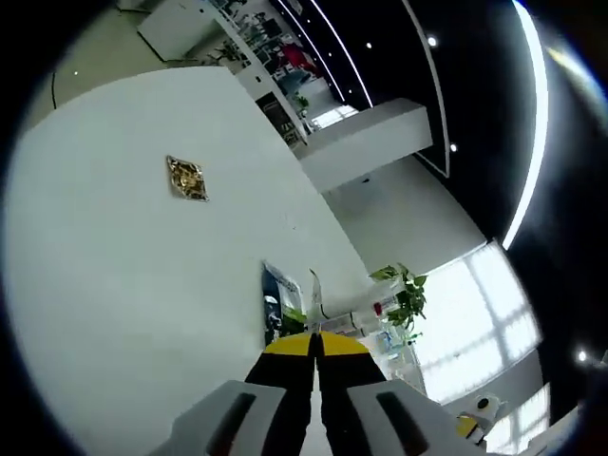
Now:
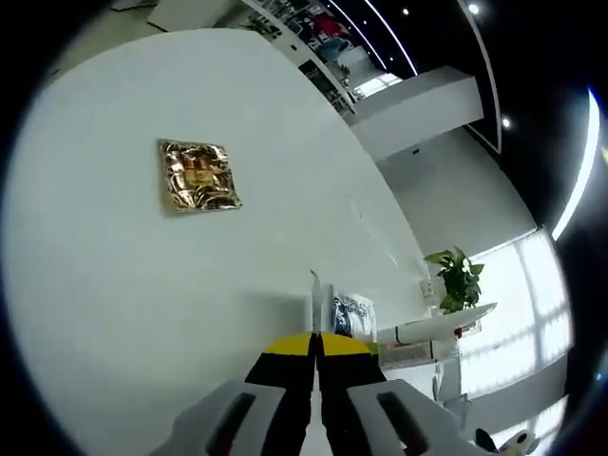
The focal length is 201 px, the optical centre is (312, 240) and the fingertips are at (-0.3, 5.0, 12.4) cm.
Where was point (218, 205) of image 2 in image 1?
[196, 197]
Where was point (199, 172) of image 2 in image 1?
[187, 178]
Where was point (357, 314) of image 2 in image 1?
[287, 290]
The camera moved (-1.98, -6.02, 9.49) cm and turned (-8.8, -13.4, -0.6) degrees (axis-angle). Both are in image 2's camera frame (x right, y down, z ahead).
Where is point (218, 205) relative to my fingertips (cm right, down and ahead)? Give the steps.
In image 1: (196, 197)
Lens distortion: too large to triangulate
Estimated depth ≈ 13.1 cm
Right of the camera ≈ -6.7 cm
Down from the camera ≈ -2.5 cm
From the fingertips = (right, down, depth) - fingertips = (-6.7, -2.5, 13.1) - (-0.3, 5.0, 12.4) = (-6.4, -7.5, 0.7) cm
Between the fingers? no
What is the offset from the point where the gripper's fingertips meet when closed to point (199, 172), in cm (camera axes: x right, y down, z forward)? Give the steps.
In image 1: (187, 178)
Lens distortion: too large to triangulate
Estimated depth ≈ 12.4 cm
Right of the camera ≈ -8.3 cm
Down from the camera ≈ -5.0 cm
From the fingertips = (right, down, depth) - fingertips = (-8.3, -5.0, 12.4) - (-0.3, 5.0, 12.4) = (-8.0, -10.0, 0.0) cm
Between the fingers? no
